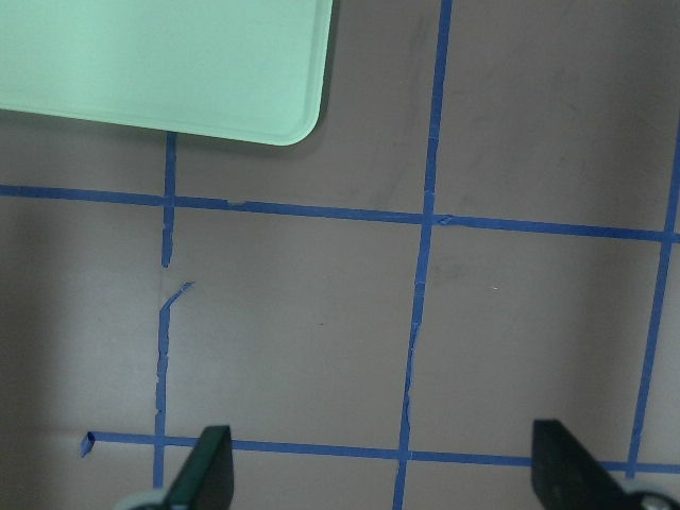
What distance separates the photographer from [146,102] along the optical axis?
1.488ft

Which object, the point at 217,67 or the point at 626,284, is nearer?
the point at 217,67

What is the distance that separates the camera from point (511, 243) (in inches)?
18.85

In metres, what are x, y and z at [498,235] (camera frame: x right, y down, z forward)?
(0.152, -0.021, 0.478)

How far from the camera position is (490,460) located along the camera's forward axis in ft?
1.652

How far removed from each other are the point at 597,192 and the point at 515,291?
12.3 cm

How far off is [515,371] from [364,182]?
0.792 ft

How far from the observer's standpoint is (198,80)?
452 millimetres

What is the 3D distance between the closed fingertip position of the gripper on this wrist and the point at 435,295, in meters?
0.333

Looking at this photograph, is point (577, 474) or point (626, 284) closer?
point (577, 474)

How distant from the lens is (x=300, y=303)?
0.481 m

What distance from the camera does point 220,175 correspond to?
46.5 centimetres

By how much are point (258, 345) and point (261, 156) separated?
183 mm

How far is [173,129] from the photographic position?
45.0 centimetres

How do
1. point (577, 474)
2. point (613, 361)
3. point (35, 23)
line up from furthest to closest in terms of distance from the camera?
point (613, 361)
point (35, 23)
point (577, 474)

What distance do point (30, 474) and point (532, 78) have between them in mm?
628

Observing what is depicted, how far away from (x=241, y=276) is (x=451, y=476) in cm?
29.4

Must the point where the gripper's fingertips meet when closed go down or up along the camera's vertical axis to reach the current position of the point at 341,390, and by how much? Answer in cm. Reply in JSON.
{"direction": "down", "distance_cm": 7.5}

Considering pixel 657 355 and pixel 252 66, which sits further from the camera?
pixel 657 355

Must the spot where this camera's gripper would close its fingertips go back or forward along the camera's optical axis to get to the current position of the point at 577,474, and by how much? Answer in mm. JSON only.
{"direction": "back", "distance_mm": 43}

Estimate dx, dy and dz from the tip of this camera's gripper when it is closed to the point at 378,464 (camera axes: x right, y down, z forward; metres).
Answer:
(0.026, 0.154, 0.341)

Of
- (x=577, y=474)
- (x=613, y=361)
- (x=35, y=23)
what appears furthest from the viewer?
(x=613, y=361)

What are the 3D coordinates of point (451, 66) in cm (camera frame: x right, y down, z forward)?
(10.2, -17.7, 45.9)

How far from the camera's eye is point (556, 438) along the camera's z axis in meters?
0.132

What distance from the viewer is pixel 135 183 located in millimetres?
464

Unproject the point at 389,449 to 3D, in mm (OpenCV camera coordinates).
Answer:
(49, 196, 500)

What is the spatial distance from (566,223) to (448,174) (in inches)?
4.93
